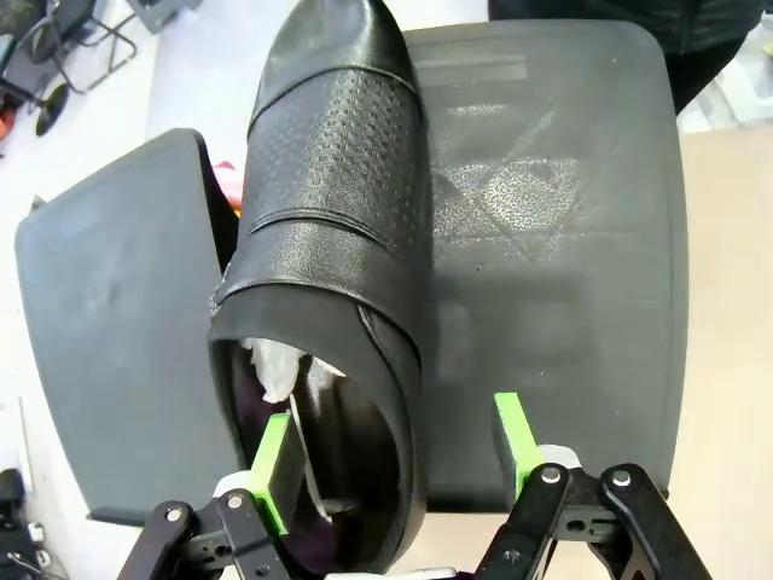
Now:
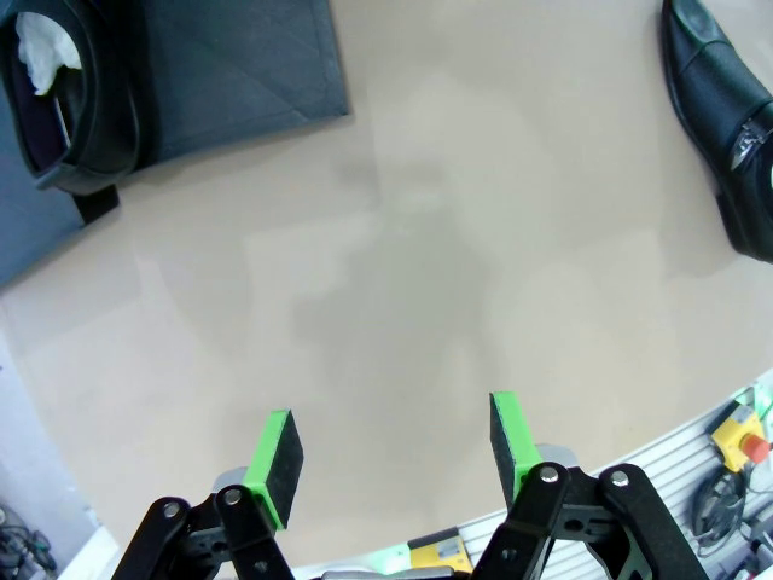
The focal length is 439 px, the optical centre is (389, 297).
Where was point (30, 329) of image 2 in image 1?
hidden
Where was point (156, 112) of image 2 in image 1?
[437, 444]
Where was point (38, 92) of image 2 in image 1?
[268, 396]
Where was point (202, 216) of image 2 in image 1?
[443, 530]
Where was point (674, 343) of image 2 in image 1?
out of view
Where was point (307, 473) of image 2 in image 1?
out of view
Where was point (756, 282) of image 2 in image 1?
out of view
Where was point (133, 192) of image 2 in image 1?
hidden
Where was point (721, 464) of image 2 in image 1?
out of view
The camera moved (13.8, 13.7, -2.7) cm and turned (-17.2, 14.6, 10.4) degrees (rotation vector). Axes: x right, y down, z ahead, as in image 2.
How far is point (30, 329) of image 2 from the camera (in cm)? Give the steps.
Match in image 1: hidden, so can't triangulate
Depth ~ 35.2 cm
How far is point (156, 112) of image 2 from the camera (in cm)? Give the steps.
Match in image 1: (437, 444)
Lens distortion: too large to triangulate
Depth ~ 25.8 cm
